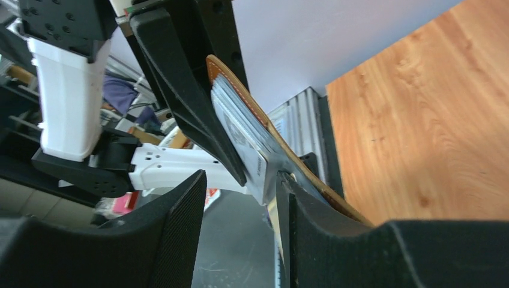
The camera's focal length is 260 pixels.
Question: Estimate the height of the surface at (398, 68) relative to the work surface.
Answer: 0.0 cm

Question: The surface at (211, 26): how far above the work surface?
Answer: 36.3 cm

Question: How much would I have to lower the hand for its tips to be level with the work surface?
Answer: 31.1 cm

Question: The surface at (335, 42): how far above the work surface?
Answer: 6.6 cm

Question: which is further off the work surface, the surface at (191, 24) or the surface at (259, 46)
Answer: the surface at (191, 24)

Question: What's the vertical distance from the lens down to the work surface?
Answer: 39.4 cm

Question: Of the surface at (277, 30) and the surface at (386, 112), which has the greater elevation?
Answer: the surface at (277, 30)

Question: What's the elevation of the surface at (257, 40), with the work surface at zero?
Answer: 18.9 cm

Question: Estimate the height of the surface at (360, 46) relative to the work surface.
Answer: 2.0 cm

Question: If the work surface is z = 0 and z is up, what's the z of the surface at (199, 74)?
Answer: 35.1 cm

